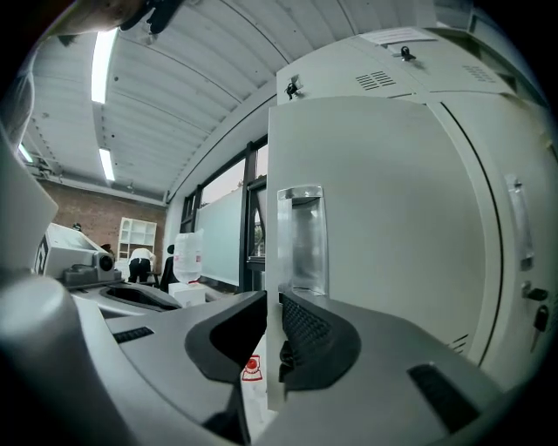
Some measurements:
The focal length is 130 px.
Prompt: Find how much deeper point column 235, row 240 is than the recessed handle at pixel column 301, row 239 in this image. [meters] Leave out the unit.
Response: 1.46

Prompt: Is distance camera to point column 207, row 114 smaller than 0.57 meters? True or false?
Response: False

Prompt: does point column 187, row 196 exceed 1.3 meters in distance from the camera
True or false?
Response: True

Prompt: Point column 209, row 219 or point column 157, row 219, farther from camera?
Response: point column 157, row 219

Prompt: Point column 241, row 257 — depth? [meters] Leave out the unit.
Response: 1.43

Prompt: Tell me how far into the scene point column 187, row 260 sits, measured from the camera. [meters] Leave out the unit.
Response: 1.07

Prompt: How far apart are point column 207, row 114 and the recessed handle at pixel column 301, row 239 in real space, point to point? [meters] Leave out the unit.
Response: 2.08

